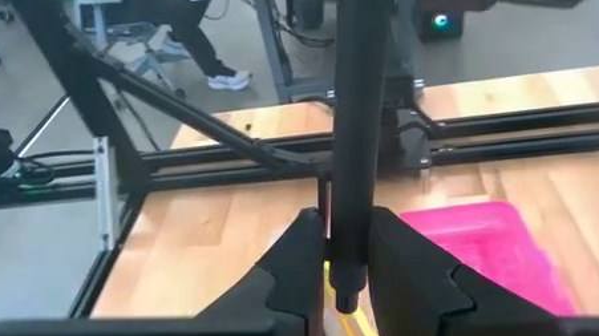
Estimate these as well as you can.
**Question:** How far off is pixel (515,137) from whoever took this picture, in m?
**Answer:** around 0.539 m

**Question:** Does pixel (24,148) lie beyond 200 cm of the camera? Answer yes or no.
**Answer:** yes

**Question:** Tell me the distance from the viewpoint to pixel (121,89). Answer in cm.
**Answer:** around 51.6 cm

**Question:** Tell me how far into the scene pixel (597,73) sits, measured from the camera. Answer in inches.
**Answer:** around 24.2 in

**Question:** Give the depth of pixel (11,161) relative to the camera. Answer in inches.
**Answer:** around 26.1 in

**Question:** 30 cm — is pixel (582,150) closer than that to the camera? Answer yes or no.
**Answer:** no

